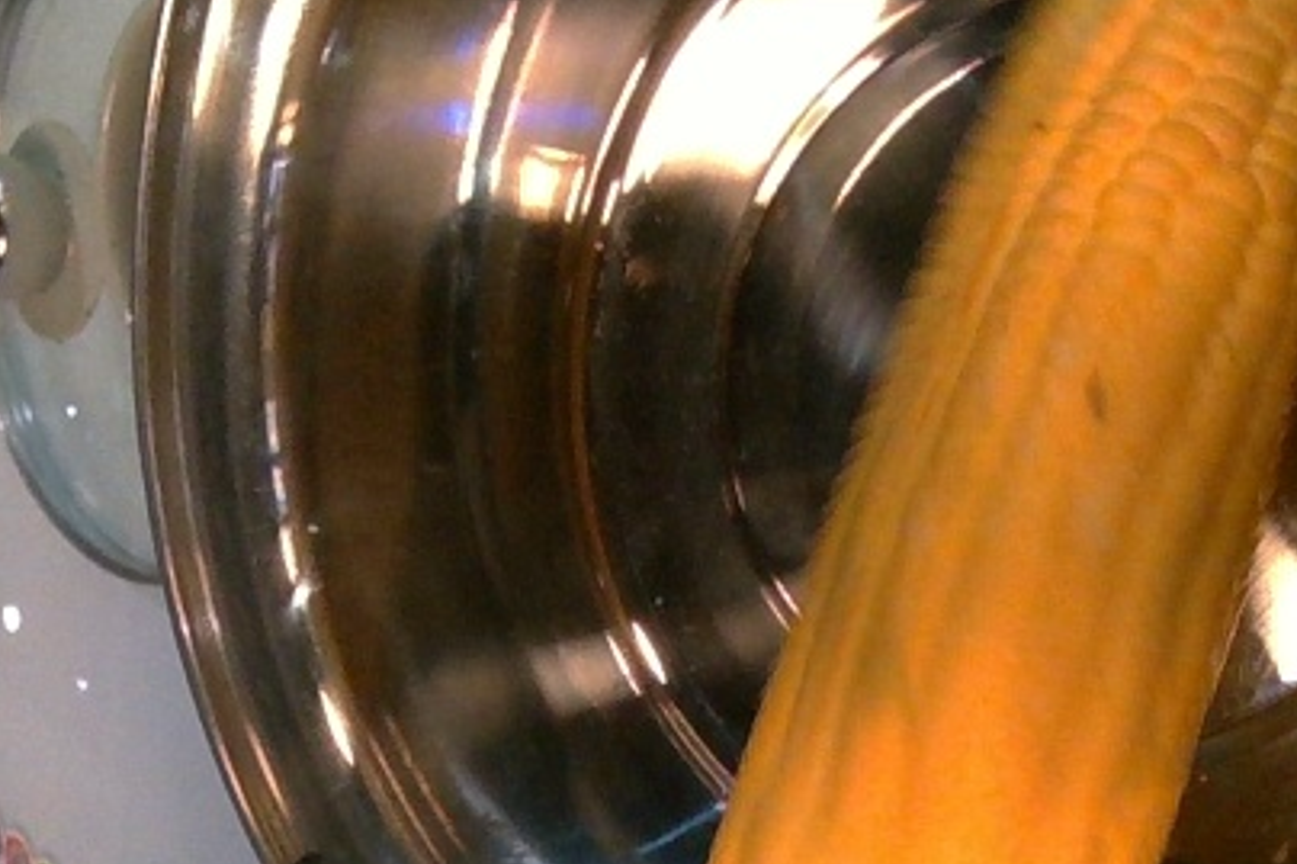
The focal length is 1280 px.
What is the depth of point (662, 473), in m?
0.250
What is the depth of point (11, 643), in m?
0.580
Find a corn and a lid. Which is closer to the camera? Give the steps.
Corn: at (1048, 541), depth ~ 14.3 cm
Lid: at (56, 220), depth ~ 40.9 cm
Depths: 14.3 < 40.9
Closer: corn
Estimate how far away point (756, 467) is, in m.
0.250
